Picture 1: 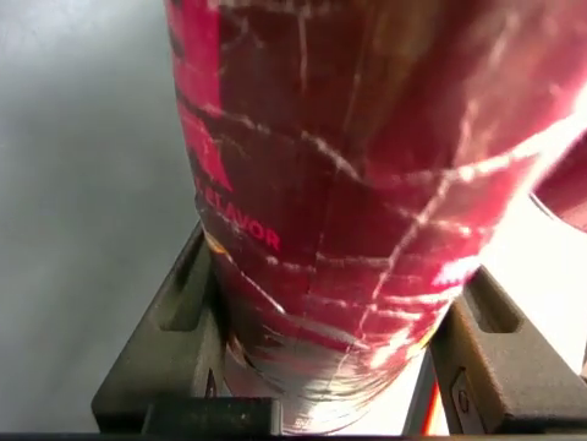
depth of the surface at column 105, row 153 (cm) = 18
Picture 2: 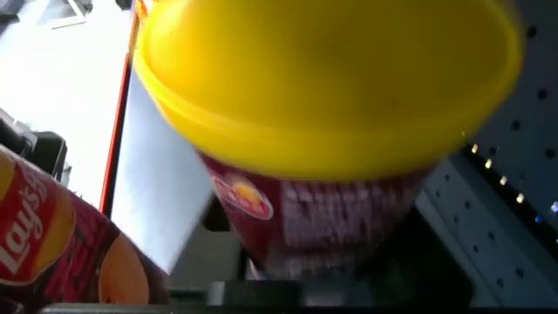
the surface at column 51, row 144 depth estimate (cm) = 50
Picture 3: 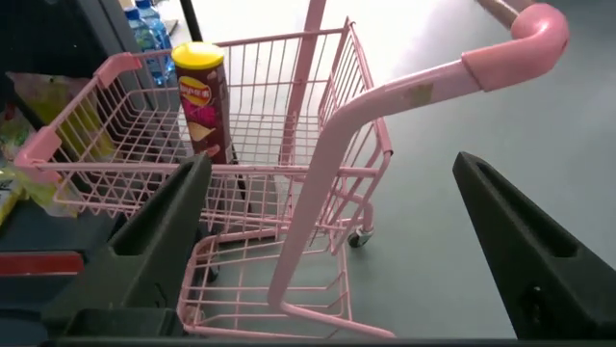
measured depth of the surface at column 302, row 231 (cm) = 33
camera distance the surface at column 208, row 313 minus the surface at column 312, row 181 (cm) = 46
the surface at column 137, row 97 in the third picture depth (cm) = 55
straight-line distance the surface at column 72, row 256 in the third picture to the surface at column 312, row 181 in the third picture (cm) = 42
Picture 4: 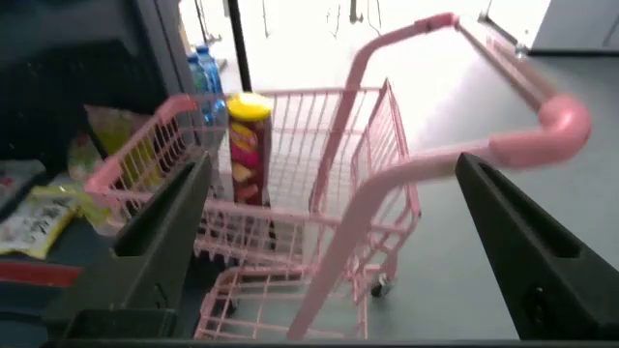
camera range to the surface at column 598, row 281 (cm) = 7
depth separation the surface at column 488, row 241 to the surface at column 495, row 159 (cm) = 11
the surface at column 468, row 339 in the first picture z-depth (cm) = 8
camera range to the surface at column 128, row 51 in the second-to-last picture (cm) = 53
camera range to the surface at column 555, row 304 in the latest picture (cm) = 7
